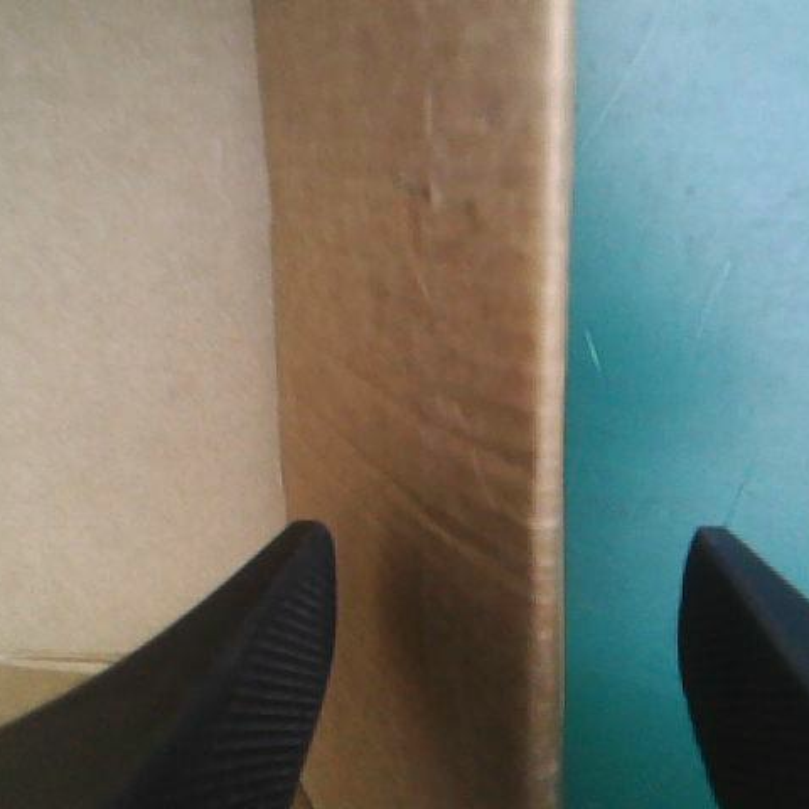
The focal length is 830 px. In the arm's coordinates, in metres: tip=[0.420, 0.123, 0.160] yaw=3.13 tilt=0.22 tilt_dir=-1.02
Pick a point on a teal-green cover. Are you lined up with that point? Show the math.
Teal-green cover: at (806, 319)
Spot straight below the gripper: (540, 449)
Error right in the image ≈ 0.059 m
Error up in the image ≈ 0.032 m
Image right, in the arm's axes = (cos(yaw), sin(yaw)) = (cos(3.13), sin(3.13)) = (-1.000, 0.012)
Image up, in the arm's axes = (-sin(yaw), cos(yaw)) = (-0.012, -1.000)
Move = error right × image right + error up × image up = 0.059 × (-1.000, 0.012) + 0.032 × (-0.012, -1.000) = (-0.059, -0.031) m
Target = tip + move = (0.420, 0.123) + (-0.059, -0.031) = (0.361, 0.092) m
Distance to move = √((-0.059)² + (-0.031)²) = 0.067 m
Lined up (within 0.02 m)? 0.067 ≥ 0.02, so no
